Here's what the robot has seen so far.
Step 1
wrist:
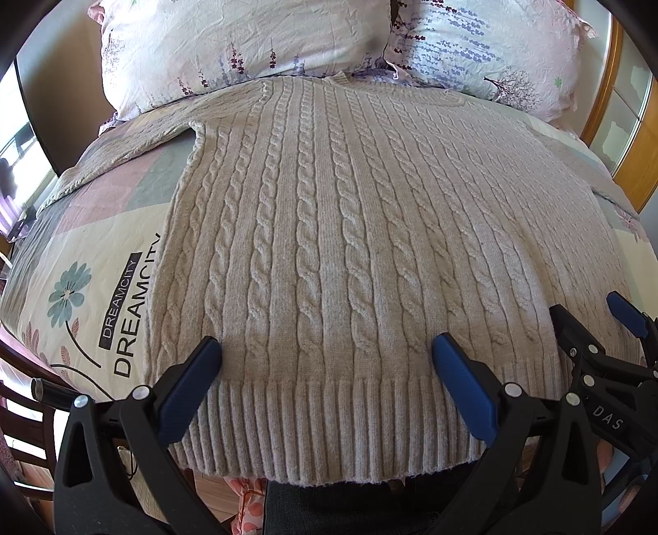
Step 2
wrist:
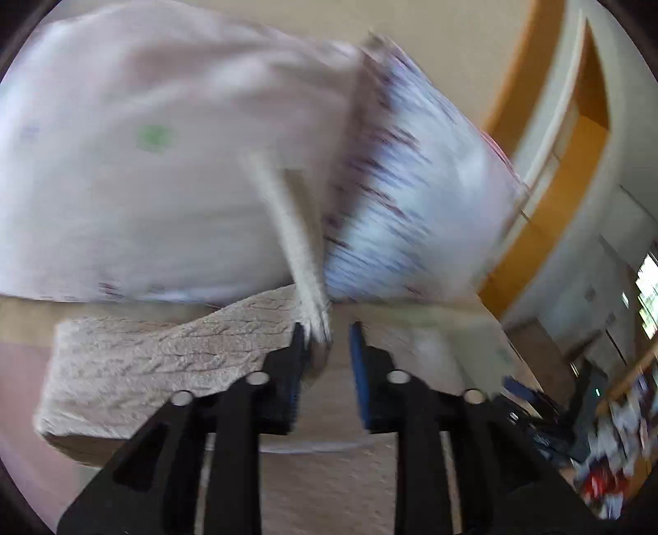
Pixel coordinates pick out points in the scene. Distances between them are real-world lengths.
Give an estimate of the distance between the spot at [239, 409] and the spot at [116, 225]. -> 19.5 centimetres.
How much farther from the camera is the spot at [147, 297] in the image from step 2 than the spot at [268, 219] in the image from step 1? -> 7.2 centimetres.
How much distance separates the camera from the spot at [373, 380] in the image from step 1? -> 10.1 centimetres.
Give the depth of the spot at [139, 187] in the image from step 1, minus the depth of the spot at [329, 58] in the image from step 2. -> 5.0 centimetres.
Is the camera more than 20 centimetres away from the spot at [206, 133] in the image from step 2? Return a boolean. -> False
